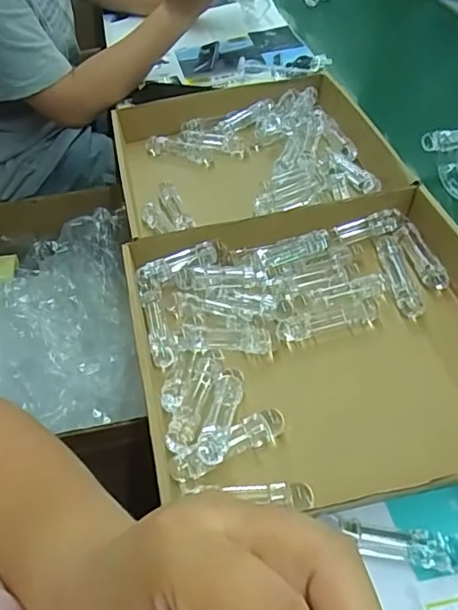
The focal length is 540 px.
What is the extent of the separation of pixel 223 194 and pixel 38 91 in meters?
0.33

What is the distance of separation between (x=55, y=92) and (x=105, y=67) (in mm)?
89

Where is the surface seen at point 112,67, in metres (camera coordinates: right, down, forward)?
(-0.180, -0.369, 0.791)

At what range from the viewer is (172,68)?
88.8cm

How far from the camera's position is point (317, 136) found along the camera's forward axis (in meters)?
0.69

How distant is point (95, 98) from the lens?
80.1 cm

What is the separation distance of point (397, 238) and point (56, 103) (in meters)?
0.54

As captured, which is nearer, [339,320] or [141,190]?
[339,320]

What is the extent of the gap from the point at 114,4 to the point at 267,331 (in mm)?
908

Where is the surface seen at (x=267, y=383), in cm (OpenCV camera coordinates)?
(3.3, 6.9, 50.2)

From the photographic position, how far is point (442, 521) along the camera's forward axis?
1.385 feet

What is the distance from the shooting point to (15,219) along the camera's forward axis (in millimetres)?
842

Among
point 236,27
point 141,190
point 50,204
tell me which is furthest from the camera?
point 236,27

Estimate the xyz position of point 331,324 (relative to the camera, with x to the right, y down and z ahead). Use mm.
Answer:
(94, 16, 519)

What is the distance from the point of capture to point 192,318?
515 millimetres

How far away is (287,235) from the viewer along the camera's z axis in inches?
22.17

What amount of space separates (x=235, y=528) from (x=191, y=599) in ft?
0.08

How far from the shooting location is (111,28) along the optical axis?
1051 millimetres

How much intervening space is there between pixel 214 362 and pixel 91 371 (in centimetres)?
28.5

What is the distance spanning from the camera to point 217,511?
0.570 ft

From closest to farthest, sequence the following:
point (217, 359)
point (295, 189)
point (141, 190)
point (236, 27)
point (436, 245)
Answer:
point (217, 359), point (436, 245), point (295, 189), point (141, 190), point (236, 27)

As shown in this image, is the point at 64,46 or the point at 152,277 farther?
the point at 64,46
